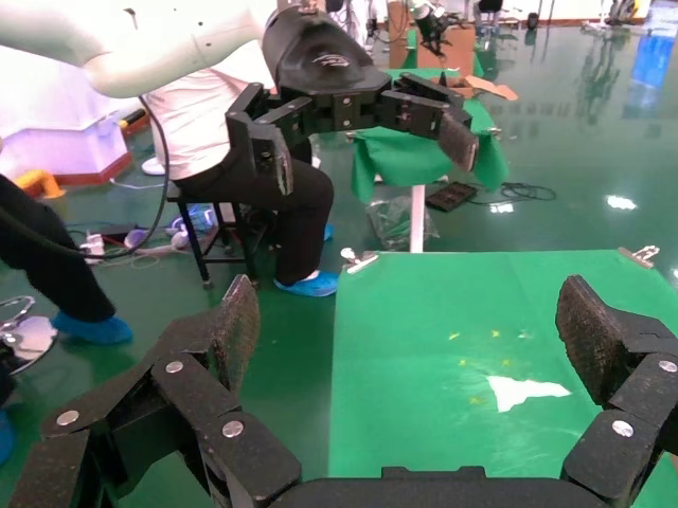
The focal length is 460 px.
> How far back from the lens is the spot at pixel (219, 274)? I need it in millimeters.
That's 2167 millimeters.
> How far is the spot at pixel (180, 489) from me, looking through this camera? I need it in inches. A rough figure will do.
I'd say 52 inches.
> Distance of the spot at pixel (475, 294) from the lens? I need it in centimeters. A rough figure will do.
79 centimeters.
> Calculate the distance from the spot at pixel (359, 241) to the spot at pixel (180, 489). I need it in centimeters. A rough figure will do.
Around 136 centimeters, point to point.
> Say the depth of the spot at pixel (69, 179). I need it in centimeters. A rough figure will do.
Looks like 308 centimeters.
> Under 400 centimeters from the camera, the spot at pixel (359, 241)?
yes
